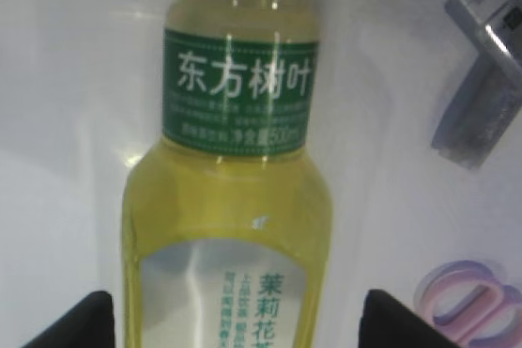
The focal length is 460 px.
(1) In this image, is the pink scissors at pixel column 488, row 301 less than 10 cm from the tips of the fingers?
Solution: nope
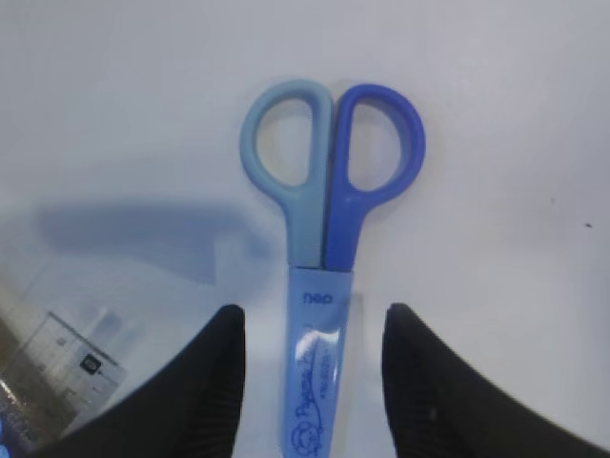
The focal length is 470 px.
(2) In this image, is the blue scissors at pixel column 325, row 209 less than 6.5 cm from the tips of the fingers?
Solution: yep
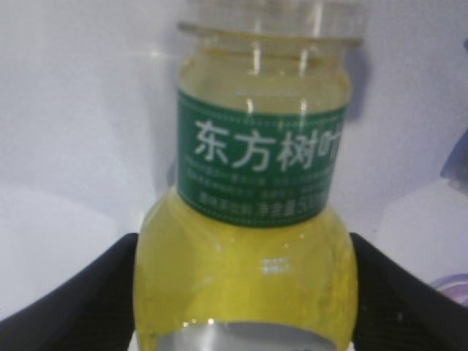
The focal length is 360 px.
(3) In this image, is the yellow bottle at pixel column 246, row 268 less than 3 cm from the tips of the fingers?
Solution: nope
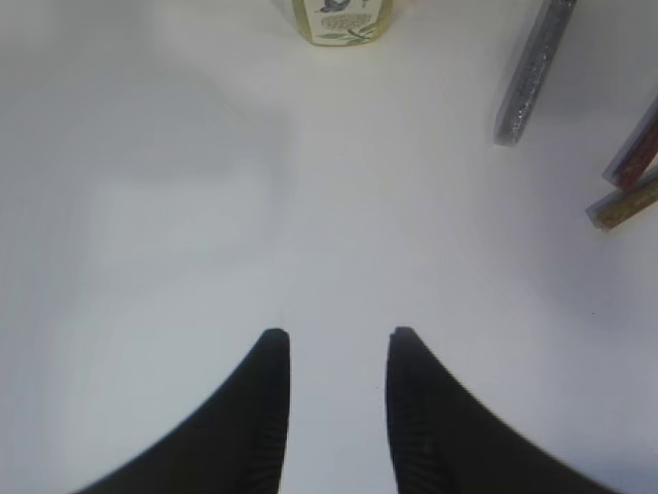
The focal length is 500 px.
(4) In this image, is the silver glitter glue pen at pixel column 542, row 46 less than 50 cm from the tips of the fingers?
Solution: yep
